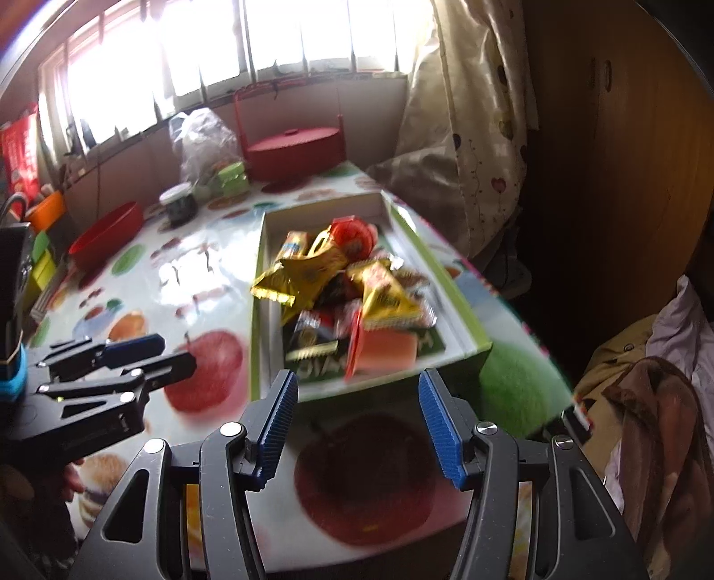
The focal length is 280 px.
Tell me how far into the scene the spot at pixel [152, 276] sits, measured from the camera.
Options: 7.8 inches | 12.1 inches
12.1 inches
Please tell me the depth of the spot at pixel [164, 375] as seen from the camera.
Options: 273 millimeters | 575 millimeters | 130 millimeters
130 millimeters
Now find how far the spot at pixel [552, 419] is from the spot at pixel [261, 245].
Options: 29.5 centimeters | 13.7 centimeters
29.5 centimeters
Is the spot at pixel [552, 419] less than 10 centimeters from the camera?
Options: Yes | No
No
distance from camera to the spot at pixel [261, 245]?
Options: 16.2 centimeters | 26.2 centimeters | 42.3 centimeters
26.2 centimeters
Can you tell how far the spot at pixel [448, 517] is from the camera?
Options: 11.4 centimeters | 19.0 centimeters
11.4 centimeters
